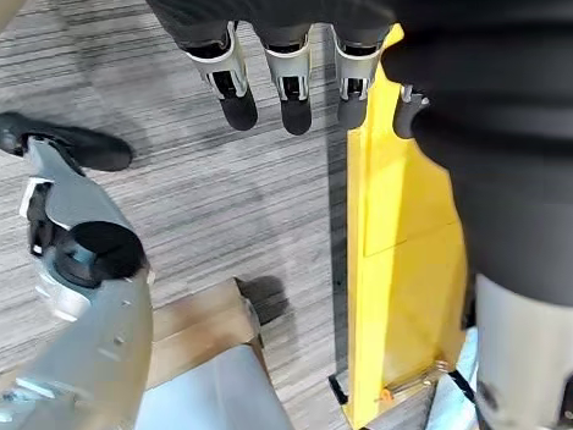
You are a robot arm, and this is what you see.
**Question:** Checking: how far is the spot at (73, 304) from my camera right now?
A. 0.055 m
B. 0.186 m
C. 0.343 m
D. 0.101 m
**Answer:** C. 0.343 m

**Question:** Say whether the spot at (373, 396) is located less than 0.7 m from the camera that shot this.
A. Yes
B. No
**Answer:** B. No

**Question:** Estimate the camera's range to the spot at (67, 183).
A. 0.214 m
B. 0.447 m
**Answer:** B. 0.447 m

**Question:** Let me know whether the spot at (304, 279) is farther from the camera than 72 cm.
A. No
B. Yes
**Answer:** B. Yes

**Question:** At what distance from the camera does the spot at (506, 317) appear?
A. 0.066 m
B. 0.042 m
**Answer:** A. 0.066 m

